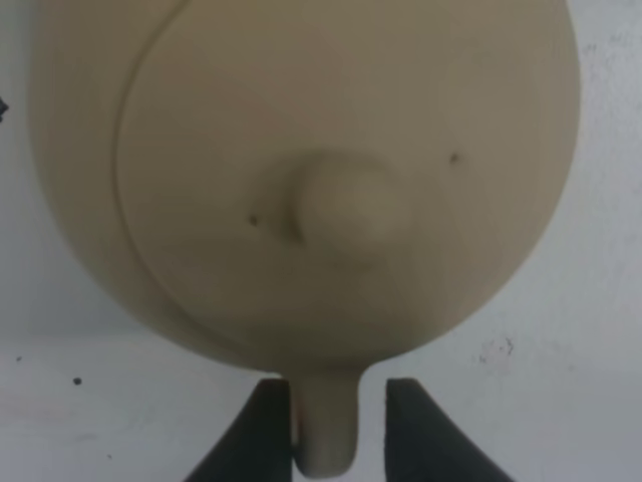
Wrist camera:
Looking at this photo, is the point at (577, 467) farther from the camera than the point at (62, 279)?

yes

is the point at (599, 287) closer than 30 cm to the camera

yes

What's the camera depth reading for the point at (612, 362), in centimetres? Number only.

20.8

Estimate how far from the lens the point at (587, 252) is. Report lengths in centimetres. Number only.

18.5

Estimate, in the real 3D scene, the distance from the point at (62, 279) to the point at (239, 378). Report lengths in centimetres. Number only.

6.1

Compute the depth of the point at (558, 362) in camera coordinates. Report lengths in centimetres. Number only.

20.6

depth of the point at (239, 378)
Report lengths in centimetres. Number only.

19.5

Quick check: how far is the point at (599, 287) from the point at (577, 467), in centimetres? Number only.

8.2

